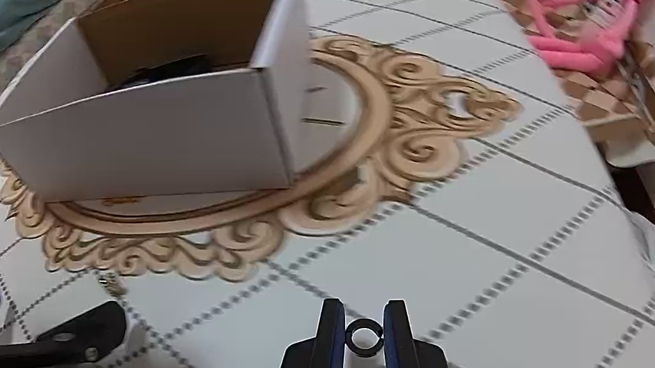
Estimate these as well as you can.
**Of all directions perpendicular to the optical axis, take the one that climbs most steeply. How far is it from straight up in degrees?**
roughly 51°

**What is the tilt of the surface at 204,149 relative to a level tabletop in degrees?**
roughly 89°

